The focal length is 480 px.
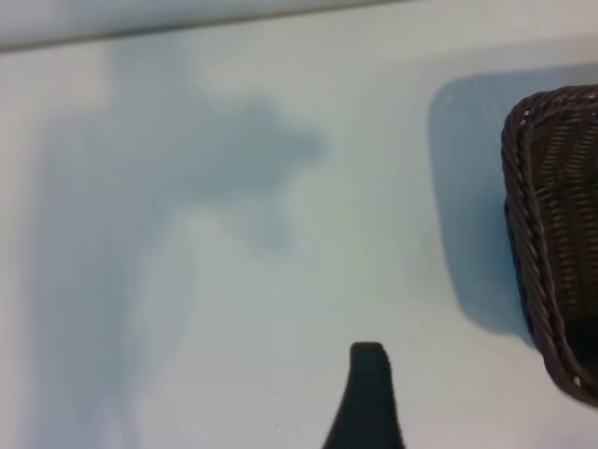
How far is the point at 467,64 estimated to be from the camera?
400mm

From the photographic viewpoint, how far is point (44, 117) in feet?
1.272

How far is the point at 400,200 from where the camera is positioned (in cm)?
36.8

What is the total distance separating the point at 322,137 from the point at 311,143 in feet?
0.033

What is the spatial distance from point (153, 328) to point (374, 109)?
0.775 feet

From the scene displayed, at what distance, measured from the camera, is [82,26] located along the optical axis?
407mm

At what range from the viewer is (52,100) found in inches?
15.45

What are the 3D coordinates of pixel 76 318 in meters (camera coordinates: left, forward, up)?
(0.163, 0.346, -0.076)

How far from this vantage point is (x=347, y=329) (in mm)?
344

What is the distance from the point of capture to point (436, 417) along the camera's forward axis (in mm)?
335

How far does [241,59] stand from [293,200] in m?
0.129

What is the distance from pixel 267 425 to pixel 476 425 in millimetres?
144

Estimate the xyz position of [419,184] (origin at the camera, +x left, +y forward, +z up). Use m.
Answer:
(-0.088, 0.372, 0.021)

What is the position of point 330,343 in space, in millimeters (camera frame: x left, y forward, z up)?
(-18, 343, -93)

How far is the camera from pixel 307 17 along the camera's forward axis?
40.8 centimetres

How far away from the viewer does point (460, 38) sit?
405mm

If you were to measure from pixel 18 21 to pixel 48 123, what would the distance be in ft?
0.275

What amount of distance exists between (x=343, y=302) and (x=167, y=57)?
0.243m
